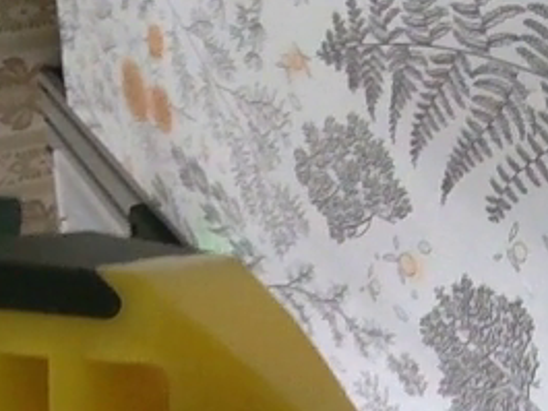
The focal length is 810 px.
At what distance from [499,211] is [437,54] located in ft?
0.177

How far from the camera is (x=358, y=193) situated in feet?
1.078

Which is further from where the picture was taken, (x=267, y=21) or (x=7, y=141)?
(x=7, y=141)

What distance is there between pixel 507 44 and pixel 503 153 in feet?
0.106

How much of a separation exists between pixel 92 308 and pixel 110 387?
0.034 feet

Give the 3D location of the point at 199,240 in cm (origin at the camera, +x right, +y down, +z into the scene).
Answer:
(-4.5, 2.1, 48.3)

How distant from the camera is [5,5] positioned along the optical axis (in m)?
0.661

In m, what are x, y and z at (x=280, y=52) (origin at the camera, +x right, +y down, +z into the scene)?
(0.001, -0.064, 0.355)

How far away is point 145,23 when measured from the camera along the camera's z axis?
47.1 cm

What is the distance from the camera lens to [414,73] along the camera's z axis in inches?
11.22

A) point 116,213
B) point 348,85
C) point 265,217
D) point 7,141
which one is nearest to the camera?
point 348,85

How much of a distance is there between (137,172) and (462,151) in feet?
1.031

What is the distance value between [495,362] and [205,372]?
0.210 m

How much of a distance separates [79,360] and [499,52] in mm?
192

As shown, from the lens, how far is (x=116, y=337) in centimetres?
9.0

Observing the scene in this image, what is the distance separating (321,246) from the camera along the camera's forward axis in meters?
0.363

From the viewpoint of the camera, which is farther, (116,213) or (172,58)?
(116,213)

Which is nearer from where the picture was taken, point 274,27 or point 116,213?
point 274,27

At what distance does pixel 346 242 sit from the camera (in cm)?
34.4

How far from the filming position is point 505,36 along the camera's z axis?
0.810 ft

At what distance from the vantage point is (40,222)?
0.773m

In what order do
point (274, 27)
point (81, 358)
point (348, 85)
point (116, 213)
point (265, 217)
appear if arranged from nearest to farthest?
1. point (81, 358)
2. point (348, 85)
3. point (274, 27)
4. point (265, 217)
5. point (116, 213)

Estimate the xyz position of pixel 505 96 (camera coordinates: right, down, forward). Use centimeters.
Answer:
(6.7, -3.1, 25.2)
